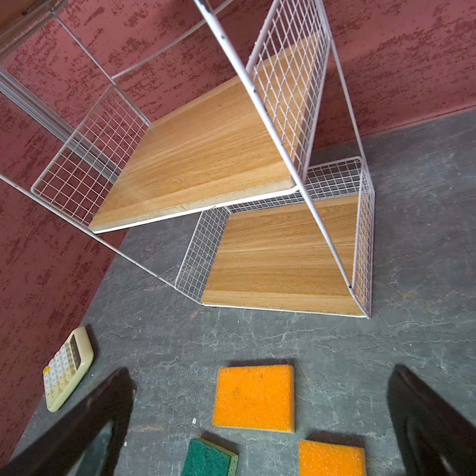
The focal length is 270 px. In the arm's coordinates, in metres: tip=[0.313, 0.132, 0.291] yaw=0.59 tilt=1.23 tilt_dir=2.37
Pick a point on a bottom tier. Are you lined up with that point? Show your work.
Bottom tier: at (283, 263)
Going straight down, the gripper lands at: (390, 444)
Gap right in the image ≈ -0.093 m
Gap up in the image ≈ 0.231 m
Image right, in the arm's axes = (cos(yaw), sin(yaw)) = (cos(0.59), sin(0.59)) = (0.831, 0.556)
Image up, in the arm's axes = (-sin(yaw), cos(yaw)) = (-0.556, 0.831)
Move = gap right × image right + gap up × image up = -0.093 × (0.831, 0.556) + 0.231 × (-0.556, 0.831) = (-0.206, 0.140) m
Goal = tip + move = (0.313, 0.132) + (-0.206, 0.140) = (0.107, 0.272) m
Distance to move = √((-0.206)² + 0.140²) = 0.249 m
Lined up (within 0.02 m)? 0.249 ≥ 0.02, so no
